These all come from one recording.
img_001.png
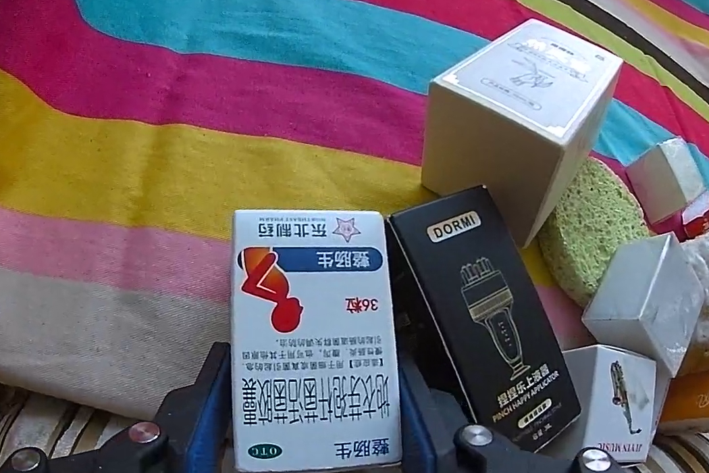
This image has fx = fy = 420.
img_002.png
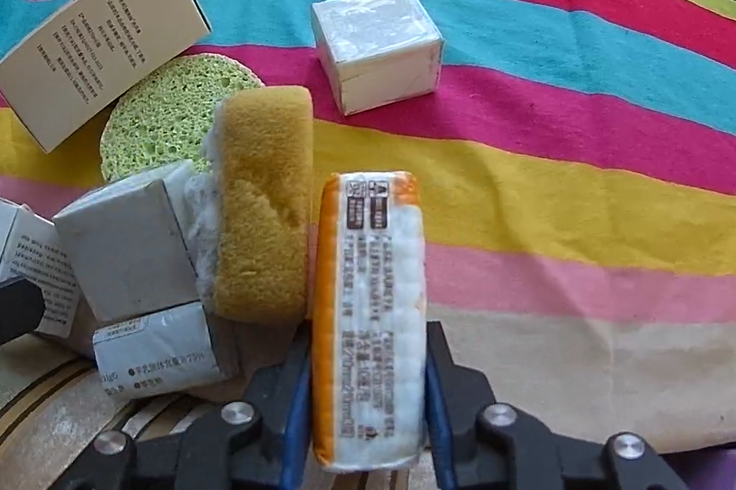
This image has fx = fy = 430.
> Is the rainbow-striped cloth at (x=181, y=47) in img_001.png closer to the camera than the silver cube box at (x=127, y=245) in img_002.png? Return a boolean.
false
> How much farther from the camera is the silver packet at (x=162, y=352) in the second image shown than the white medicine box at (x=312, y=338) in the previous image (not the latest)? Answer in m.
0.022 m
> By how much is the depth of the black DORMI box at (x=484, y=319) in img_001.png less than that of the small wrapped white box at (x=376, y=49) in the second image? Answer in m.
0.044 m
